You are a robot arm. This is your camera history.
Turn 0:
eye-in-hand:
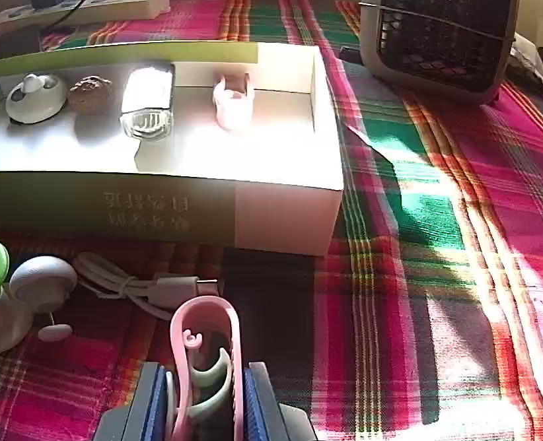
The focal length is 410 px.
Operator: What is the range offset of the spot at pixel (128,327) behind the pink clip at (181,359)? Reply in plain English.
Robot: Roughly 1.0 inches.
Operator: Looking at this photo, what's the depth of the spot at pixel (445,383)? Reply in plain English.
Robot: Close to 5.0 inches.
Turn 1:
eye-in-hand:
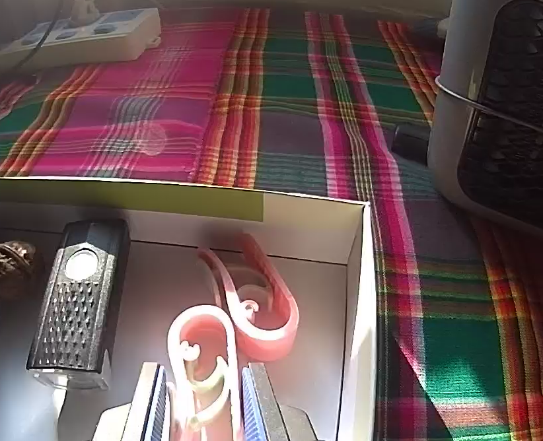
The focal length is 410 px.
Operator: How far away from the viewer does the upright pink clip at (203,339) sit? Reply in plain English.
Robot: Somewhere near 5.0 inches.
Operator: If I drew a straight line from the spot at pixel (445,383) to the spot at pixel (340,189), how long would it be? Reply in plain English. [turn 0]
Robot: That's roughly 3.1 inches.
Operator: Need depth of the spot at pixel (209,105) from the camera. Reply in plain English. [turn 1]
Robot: The spot at pixel (209,105) sits about 9.9 inches away.
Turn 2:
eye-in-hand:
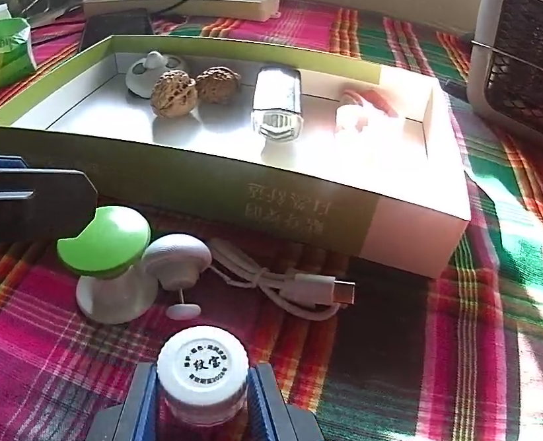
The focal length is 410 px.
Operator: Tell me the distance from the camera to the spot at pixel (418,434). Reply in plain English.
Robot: Approximately 4.6 inches.
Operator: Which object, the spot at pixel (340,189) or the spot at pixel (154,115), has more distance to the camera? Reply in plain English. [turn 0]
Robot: The spot at pixel (154,115) is further away.
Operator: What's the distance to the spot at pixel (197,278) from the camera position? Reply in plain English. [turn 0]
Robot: Maybe 5.8 inches.
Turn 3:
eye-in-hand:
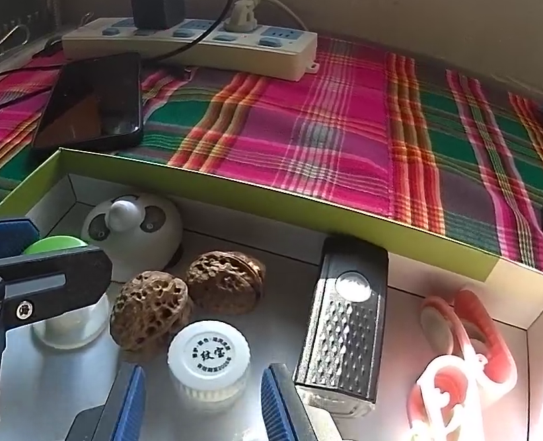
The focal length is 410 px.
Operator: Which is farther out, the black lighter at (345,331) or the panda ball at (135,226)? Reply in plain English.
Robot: The panda ball, it's more distant.
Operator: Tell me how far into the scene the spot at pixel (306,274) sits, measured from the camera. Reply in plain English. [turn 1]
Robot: I'd estimate 6.3 inches.
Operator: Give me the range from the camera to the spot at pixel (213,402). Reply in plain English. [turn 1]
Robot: The spot at pixel (213,402) sits about 4.8 inches away.
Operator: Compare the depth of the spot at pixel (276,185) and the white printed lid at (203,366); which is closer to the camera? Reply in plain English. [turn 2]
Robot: The white printed lid at (203,366) is in front.
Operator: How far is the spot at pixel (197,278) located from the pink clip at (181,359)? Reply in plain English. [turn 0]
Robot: Straight line: 1.6 inches.
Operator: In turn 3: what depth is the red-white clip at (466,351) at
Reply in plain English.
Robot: Somewhere near 5.1 inches.
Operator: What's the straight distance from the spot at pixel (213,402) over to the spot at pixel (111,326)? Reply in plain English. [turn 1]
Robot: Around 1.7 inches, point to point.
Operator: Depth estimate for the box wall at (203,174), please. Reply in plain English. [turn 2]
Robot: It's 6.4 inches away.
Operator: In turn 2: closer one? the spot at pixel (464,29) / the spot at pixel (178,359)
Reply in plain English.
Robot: The spot at pixel (178,359) is closer.
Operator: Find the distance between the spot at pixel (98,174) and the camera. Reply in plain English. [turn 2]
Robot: Estimated at 6.9 inches.
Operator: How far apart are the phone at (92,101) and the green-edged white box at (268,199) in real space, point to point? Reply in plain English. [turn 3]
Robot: Straight line: 7.2 inches.
